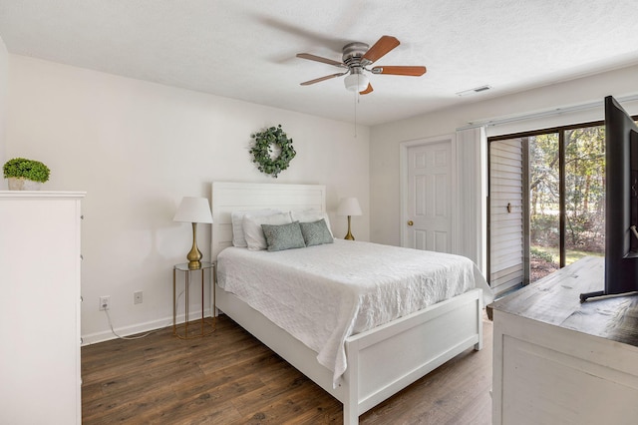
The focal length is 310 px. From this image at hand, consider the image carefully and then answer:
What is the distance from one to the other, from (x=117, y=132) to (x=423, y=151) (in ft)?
12.0

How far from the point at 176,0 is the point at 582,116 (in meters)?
3.55

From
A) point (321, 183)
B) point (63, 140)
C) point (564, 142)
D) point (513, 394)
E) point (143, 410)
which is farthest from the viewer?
point (321, 183)

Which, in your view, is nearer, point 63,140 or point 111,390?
point 111,390

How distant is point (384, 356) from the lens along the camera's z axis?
73.0 inches

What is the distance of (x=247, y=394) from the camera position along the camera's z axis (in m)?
2.02

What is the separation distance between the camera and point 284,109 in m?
3.95

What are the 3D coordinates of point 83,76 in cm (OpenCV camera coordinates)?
(-209, -121, 271)

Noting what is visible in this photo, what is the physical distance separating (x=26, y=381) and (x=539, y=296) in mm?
2362

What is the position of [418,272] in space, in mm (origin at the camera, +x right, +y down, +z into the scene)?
(699, 425, 2150)

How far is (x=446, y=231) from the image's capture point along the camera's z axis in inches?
159

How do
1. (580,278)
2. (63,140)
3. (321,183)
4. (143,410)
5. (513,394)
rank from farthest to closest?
(321,183), (63,140), (143,410), (580,278), (513,394)

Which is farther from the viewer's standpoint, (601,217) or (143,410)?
(601,217)

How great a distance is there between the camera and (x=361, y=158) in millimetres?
4914

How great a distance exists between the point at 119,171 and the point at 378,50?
252 cm

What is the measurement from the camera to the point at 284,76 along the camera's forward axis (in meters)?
2.89

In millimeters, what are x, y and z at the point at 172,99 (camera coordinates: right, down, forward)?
(-1504, -1165, 3143)

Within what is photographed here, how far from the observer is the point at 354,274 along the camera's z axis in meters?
2.06

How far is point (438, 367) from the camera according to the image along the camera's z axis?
7.63 feet

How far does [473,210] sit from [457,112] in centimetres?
125

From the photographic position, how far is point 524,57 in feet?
8.20

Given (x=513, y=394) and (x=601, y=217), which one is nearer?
(x=513, y=394)

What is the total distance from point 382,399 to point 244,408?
2.78 feet
